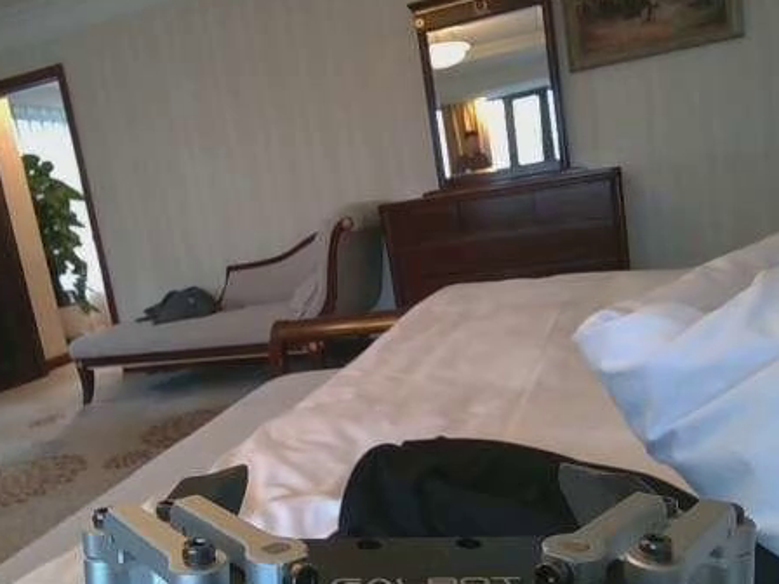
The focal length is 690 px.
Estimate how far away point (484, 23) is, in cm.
337.5
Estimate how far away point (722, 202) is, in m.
3.225
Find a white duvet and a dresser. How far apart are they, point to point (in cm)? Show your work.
White duvet: at (482, 364), depth ≈ 107.6 cm
Dresser: at (557, 225), depth ≈ 307.6 cm
Difference in the image plane ≈ 83.3 cm
Depth difference = 307.6 - 107.6 = 200.0 cm
Total distance = √(difference in the image plane² + depth difference²) = √(83.3² + 200.0²) = 216.7 cm
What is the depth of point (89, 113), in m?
4.175
